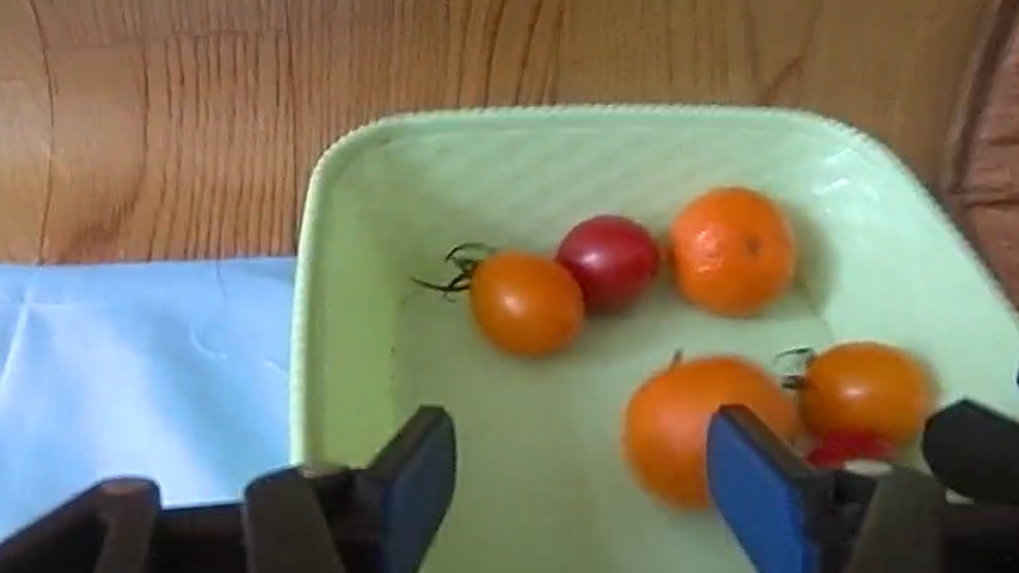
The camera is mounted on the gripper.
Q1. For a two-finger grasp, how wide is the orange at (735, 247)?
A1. 36 millimetres

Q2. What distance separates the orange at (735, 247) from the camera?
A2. 250 millimetres

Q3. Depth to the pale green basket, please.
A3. 201 millimetres

